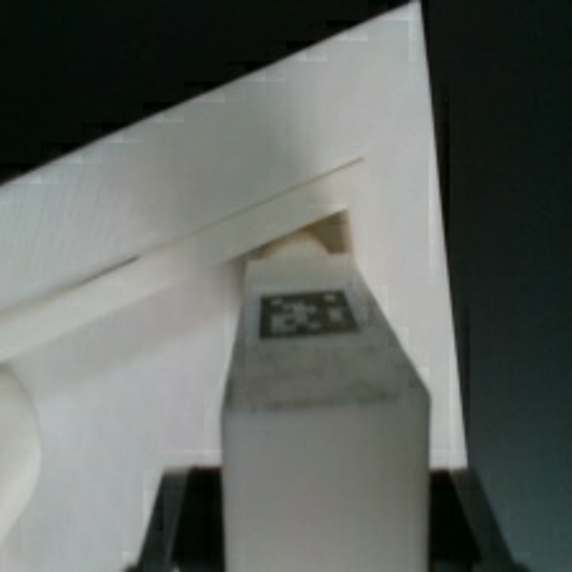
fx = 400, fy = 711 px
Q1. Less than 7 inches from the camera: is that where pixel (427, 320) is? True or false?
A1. True

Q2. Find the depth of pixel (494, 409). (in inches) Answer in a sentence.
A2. From the lens, pixel (494, 409) is about 6.2 inches away.

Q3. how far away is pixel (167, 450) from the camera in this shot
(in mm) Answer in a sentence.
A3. Pixel (167, 450) has a depth from the camera of 152 millimeters.

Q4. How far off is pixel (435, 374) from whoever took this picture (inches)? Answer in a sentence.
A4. Pixel (435, 374) has a depth from the camera of 4.9 inches.

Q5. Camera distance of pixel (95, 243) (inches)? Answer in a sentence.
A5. Pixel (95, 243) is at a depth of 4.6 inches.

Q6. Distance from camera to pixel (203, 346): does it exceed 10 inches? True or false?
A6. False

